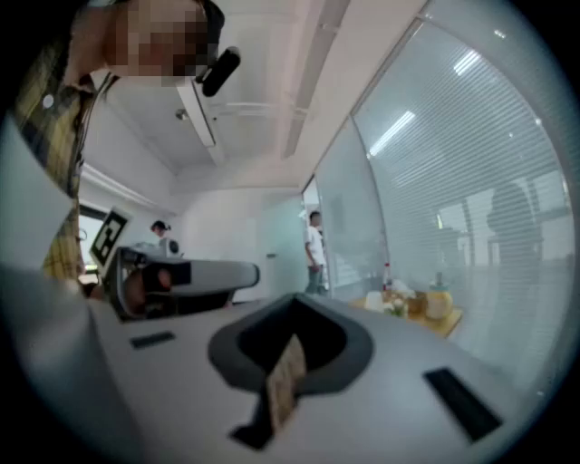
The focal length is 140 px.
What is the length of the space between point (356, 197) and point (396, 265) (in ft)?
2.313

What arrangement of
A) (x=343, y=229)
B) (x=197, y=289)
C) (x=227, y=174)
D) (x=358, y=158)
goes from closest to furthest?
(x=197, y=289)
(x=358, y=158)
(x=343, y=229)
(x=227, y=174)

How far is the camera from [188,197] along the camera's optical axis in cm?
265.6

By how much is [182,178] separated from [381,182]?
3.905 m

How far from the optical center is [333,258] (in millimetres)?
1741

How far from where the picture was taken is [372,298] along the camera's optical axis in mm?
410

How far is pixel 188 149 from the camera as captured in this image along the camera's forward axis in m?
2.337

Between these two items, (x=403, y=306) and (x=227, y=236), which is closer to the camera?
(x=403, y=306)

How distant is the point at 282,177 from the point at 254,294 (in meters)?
2.658

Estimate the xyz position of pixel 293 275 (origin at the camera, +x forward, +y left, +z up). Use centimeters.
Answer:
(276.7, -1.8, -94.6)

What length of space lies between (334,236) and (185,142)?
11.136ft

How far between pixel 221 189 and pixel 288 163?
1722 mm

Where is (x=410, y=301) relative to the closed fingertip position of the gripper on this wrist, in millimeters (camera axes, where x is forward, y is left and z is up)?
(417, -616, -315)

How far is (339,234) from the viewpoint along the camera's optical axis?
1.586m

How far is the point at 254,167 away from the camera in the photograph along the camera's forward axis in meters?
3.024

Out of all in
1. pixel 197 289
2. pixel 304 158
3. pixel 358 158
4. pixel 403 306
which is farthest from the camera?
pixel 304 158

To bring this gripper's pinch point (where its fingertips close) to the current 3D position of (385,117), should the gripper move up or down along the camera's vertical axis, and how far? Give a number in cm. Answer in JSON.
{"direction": "up", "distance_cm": 88.5}

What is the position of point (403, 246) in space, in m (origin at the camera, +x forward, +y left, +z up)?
(0.765, -0.745, -0.116)

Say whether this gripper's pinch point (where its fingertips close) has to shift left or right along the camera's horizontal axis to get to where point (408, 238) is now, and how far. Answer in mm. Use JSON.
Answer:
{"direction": "right", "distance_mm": 755}

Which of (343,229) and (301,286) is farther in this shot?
(301,286)

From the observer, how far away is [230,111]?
5.797 ft

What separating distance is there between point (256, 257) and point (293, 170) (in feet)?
7.249

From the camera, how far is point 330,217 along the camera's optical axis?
1796 mm

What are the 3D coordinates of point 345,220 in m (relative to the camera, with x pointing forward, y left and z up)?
(1.439, -0.585, 0.099)

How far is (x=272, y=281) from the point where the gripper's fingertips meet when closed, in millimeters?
2787

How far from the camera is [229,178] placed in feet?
9.435
